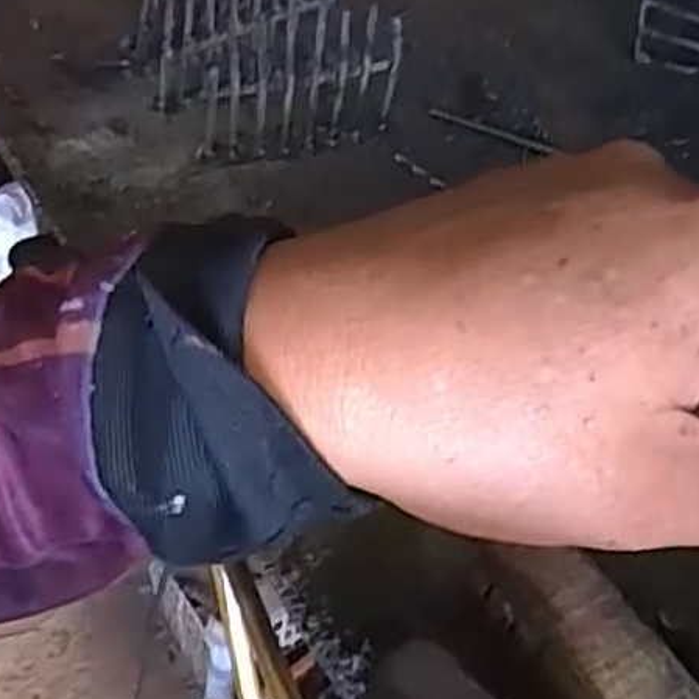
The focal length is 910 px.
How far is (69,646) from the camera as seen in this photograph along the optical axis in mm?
1297

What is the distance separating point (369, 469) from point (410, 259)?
0.041 meters

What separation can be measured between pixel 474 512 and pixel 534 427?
22 millimetres

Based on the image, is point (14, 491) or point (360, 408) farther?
point (14, 491)

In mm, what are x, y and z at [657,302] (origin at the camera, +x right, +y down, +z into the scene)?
(56, -9, 168)

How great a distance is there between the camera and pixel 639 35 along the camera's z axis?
790 millimetres

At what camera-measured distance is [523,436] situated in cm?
16.7

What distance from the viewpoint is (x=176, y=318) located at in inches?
6.55

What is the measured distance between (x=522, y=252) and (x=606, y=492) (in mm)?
47

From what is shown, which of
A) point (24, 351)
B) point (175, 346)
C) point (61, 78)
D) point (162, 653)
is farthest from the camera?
point (162, 653)

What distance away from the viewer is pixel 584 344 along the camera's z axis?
0.544 ft

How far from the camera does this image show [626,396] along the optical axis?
6.63 inches

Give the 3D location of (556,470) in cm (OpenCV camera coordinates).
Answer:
(3.8, 2.2, 16.9)

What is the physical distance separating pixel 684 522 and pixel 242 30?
1.843ft

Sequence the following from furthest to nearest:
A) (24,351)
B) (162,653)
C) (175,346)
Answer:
1. (162,653)
2. (24,351)
3. (175,346)

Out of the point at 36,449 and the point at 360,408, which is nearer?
the point at 360,408

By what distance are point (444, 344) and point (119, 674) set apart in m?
1.238

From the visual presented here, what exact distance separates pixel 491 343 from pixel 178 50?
53.2 cm

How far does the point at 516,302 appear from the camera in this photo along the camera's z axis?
0.551 feet

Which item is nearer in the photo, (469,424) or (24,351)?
(469,424)

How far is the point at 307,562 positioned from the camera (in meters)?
0.453

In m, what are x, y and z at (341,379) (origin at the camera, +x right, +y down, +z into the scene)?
(-0.001, 0.005, 0.169)

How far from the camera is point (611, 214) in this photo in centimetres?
17.5
